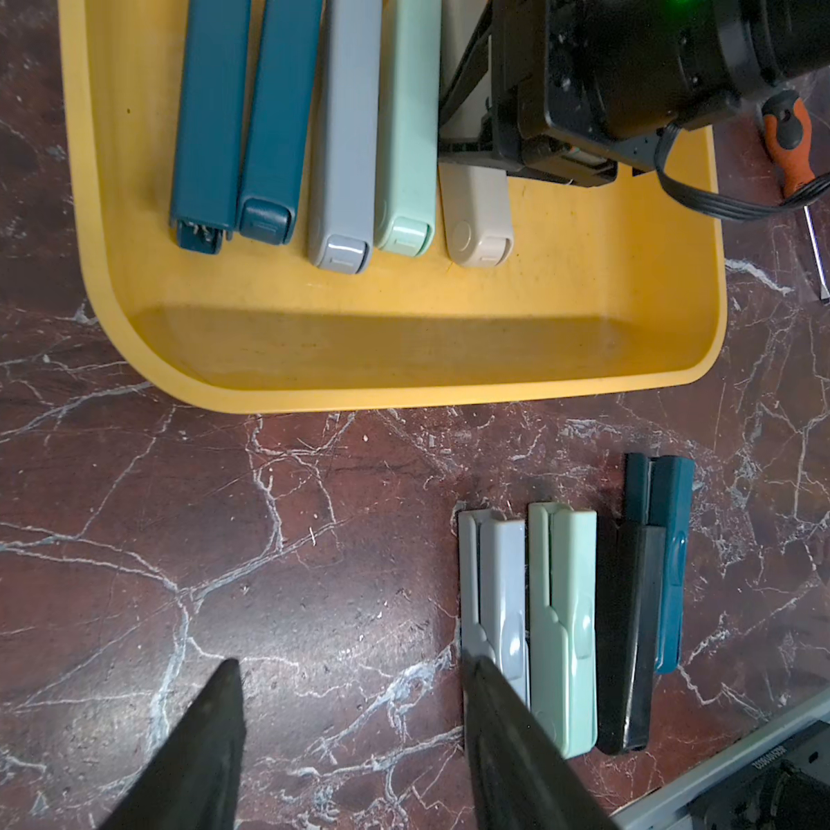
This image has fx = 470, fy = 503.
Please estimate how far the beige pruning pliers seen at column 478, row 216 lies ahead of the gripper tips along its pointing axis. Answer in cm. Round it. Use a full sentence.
Along the tool axis, the beige pruning pliers seen at column 478, row 216 sits beyond the tool tip by 21 cm.

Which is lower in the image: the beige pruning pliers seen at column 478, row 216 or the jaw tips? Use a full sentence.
In the image, the jaw tips appear lower than the beige pruning pliers seen at column 478, row 216.

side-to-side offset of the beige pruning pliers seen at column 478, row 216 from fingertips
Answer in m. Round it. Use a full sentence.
With respect to the gripper tips, the lateral displacement of the beige pruning pliers seen at column 478, row 216 is 0.07 m right.

